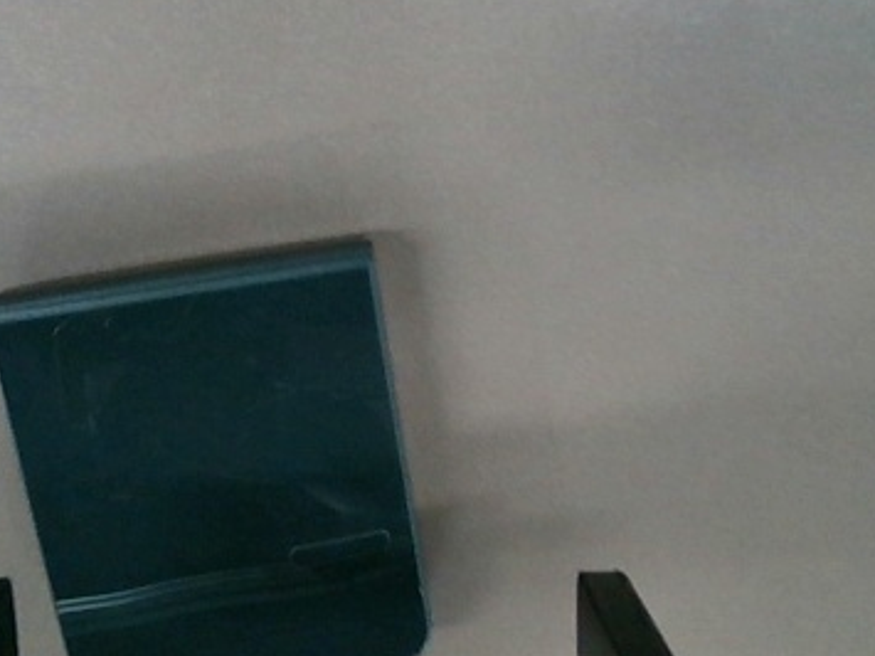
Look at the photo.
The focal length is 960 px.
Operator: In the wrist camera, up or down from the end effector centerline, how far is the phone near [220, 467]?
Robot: In the end effector frame, the vertical misalignment between the approach axis and the phone near [220, 467] is 2.0 cm up.
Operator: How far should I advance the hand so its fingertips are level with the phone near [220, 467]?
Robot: The forward distance from the fingertips along the gripper's pointing direction to the phone near [220, 467] is 0.7 cm.
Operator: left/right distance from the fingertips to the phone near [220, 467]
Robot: Measured sideways from the fingers, the position of the phone near [220, 467] is 1.4 cm to the left.
